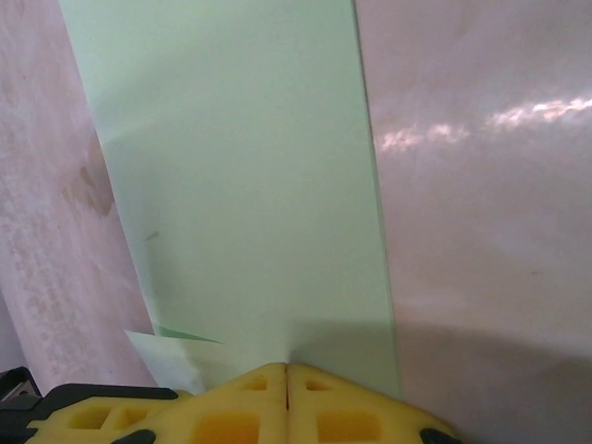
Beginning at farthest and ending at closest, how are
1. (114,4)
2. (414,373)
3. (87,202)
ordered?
(87,202), (114,4), (414,373)

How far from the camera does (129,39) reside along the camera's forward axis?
0.104 m

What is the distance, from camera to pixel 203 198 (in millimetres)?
99

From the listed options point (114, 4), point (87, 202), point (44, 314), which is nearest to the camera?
point (114, 4)

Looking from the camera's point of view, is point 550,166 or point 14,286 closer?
point 550,166

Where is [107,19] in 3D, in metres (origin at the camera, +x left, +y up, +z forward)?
(0.050, 0.054, 0.110)

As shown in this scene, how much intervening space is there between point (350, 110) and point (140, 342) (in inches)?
5.68

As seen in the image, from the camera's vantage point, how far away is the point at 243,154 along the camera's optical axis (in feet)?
0.273

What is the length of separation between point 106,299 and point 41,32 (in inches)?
4.38

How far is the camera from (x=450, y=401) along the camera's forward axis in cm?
6.4

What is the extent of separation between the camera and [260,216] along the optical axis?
0.279ft

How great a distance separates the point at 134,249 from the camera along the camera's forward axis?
0.143 metres

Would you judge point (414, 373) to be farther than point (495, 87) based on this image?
Yes

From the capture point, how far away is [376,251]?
6.7 cm

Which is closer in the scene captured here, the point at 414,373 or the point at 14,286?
the point at 414,373

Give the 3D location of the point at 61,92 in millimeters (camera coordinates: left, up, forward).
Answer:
(89, 49, 154)

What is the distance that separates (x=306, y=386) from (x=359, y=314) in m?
0.019

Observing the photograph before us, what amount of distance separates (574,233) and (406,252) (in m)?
0.022

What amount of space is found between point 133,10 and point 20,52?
11.4 cm

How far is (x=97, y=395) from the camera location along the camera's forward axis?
12.3cm

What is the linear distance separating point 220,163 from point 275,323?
0.121ft

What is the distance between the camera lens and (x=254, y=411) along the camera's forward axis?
69 mm

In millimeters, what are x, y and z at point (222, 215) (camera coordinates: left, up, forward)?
(17, 1, 95)
